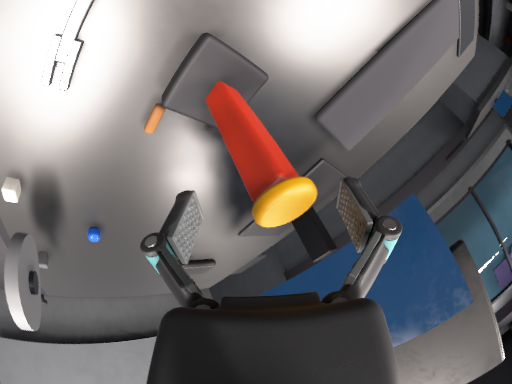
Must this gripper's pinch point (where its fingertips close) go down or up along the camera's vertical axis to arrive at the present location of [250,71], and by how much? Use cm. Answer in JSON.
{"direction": "up", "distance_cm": 13.1}

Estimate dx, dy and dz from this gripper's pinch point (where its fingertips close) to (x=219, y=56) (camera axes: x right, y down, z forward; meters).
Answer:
(-0.043, -0.134, 0.026)

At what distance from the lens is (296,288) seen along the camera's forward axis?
49.7 centimetres

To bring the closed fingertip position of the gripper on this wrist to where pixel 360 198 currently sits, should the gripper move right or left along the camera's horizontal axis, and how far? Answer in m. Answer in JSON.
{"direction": "right", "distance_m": 0.051}

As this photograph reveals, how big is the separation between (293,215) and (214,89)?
0.136 m

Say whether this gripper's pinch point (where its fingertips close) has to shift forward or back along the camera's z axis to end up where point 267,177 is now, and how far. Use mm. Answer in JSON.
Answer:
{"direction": "back", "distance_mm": 25}

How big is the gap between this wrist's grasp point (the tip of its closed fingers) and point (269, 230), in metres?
0.507

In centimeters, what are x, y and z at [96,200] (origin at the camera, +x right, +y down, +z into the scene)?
(-26.4, 1.4, 26.2)

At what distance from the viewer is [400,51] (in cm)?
22.6

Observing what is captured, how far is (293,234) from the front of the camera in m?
3.312

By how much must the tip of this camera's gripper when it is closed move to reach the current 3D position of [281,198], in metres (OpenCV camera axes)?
(0.004, -0.001, -0.038)

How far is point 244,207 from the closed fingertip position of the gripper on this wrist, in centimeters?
34.0

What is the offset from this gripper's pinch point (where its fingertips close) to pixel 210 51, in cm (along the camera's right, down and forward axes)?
(-5.1, -13.5, 1.8)

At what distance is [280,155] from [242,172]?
0.086 feet

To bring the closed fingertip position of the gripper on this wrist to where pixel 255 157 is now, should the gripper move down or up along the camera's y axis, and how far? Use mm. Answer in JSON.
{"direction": "up", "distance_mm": 25}

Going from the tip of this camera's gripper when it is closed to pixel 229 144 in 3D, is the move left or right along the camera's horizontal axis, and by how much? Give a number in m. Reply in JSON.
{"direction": "left", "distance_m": 0.027}

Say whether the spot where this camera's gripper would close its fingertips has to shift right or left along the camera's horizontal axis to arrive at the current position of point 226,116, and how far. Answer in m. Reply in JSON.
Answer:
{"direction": "left", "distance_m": 0.031}

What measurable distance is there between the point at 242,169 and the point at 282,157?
26 millimetres

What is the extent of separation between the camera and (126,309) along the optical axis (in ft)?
9.658

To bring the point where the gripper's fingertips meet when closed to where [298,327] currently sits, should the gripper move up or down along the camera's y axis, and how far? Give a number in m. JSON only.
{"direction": "down", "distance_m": 0.032}
